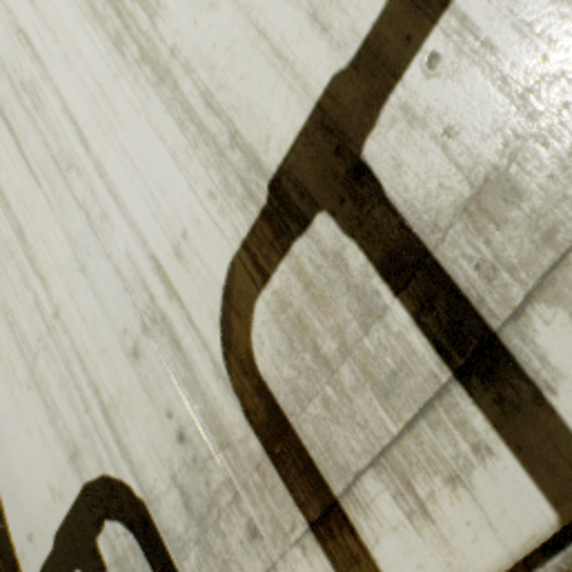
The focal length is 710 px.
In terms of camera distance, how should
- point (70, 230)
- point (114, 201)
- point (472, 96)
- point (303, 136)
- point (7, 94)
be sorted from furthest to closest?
point (7, 94)
point (70, 230)
point (114, 201)
point (303, 136)
point (472, 96)

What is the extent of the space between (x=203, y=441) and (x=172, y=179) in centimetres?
101

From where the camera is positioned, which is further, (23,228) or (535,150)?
(23,228)

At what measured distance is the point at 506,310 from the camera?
1753 millimetres

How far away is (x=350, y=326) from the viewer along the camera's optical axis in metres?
2.18

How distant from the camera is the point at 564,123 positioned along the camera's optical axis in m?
1.57

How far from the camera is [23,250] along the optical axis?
12.7 feet

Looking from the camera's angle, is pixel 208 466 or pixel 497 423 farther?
pixel 208 466

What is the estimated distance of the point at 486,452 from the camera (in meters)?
1.85

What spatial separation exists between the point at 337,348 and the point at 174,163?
1.04 m

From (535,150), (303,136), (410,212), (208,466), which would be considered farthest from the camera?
(208,466)

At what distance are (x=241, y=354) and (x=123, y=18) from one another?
1447 millimetres

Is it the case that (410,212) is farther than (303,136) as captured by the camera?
No

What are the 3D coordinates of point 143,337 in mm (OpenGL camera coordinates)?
(-555, -202, -3094)

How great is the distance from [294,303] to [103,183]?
4.15ft

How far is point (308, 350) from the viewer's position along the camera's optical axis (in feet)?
7.67

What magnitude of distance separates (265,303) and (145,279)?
750mm

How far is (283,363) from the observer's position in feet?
8.00

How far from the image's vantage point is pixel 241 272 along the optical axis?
2559 mm

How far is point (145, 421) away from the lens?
3150 mm

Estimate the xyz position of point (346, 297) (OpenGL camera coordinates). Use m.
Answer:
(0.20, -0.03, -2.18)

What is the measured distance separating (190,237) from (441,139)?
1.21 meters

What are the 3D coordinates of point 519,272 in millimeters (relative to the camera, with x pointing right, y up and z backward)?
(591, 35, -1711)
